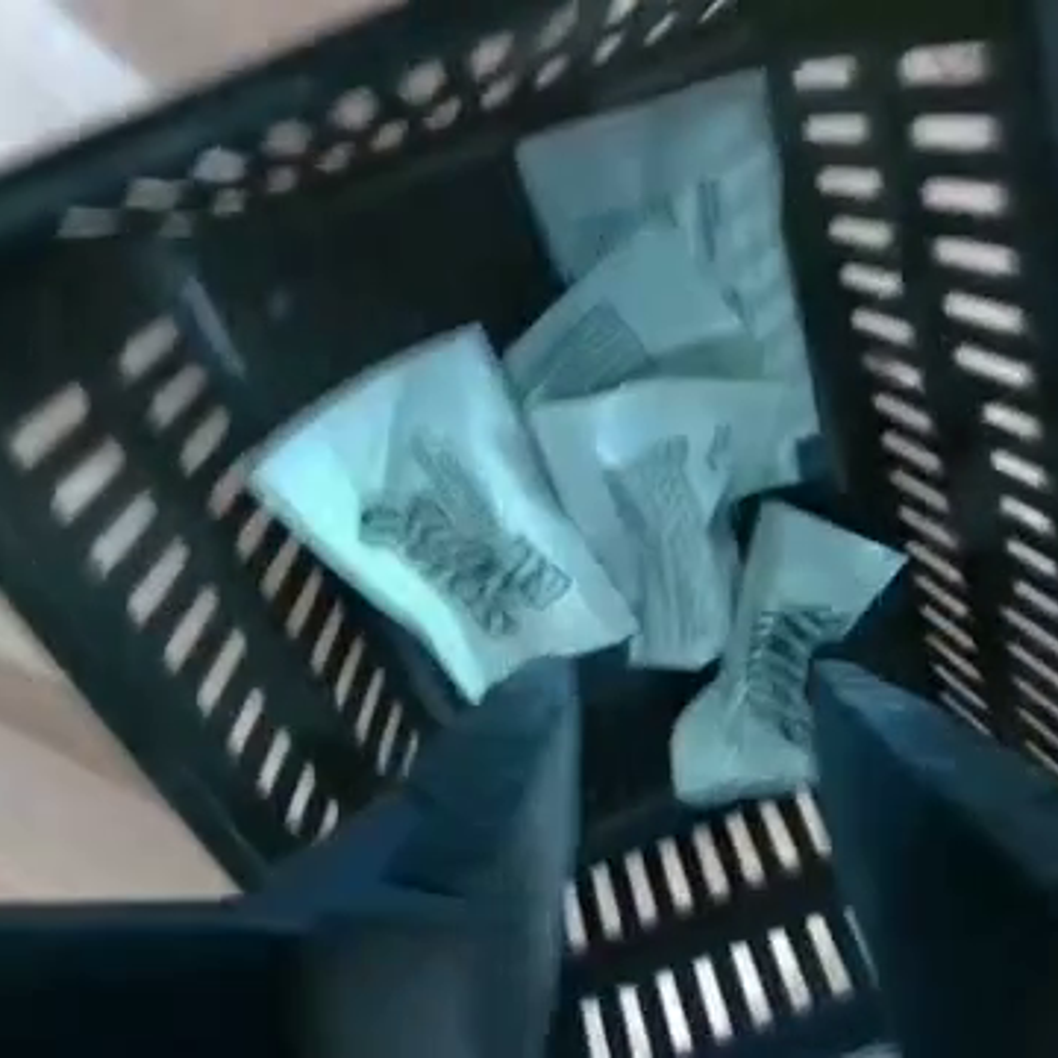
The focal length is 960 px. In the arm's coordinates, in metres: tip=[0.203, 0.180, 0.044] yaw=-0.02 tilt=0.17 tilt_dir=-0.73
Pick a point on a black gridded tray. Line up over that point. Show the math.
Black gridded tray: pixel (148, 357)
Spot straight below the gripper: (655, 541)
Offset right in the image ≈ -0.065 m
Offset up in the image ≈ 0.031 m
Image right, in the arm's axes = (cos(yaw), sin(yaw)) = (cos(-0.02), sin(-0.02)) = (1.000, -0.020)
Image up, in the arm's axes = (-sin(yaw), cos(yaw)) = (0.020, 1.000)
Move = offset right · image right + offset up · image up = -0.065 · (1.000, -0.020) + 0.031 · (0.020, 1.000) = (-0.064, 0.032) m
Goal = tip + move = (0.203, 0.180) + (-0.064, 0.032) = (0.139, 0.212) m
Length of the move = √((-0.064)² + 0.032²) = 0.072 m
Lined up before moving (within 0.02 m)? 0.072 ≥ 0.02, so no
